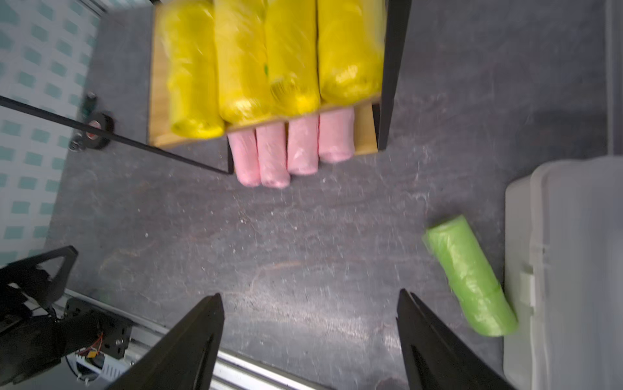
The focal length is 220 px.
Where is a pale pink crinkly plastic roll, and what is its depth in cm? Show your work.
Pixel: (301, 127)
Edge pixels: (287, 144), (317, 145)
Apparent size = sqrt((317 - 287)^2 + (145 - 144)^2) = 30 px
Physical size ≈ 4.9 cm
Depth = focal length * physical size / apparent size = 220 * 4.9 / 30 = 35.9 cm
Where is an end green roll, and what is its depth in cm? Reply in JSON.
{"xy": [451, 241], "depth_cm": 28.6}
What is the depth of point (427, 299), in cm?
32.5
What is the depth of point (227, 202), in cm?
44.0
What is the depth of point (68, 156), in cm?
59.4
